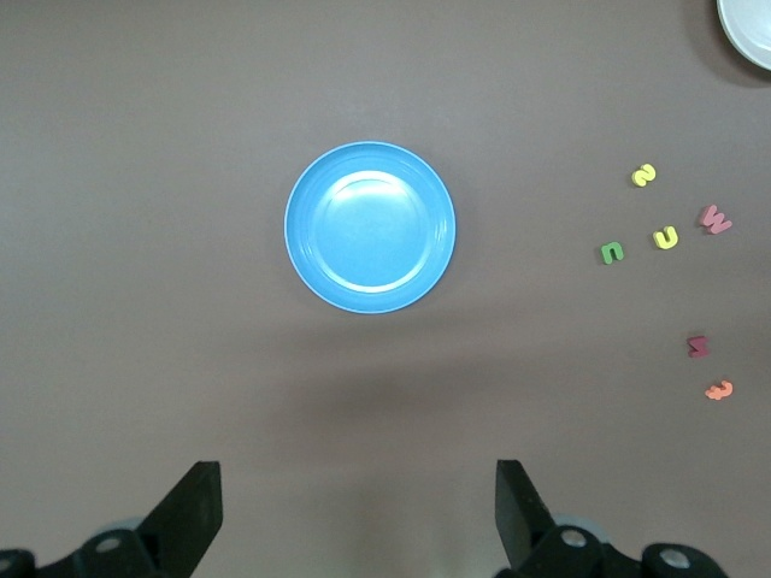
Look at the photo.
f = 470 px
The blue plate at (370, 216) sits 41.8 centimeters from the gripper's fingertips.
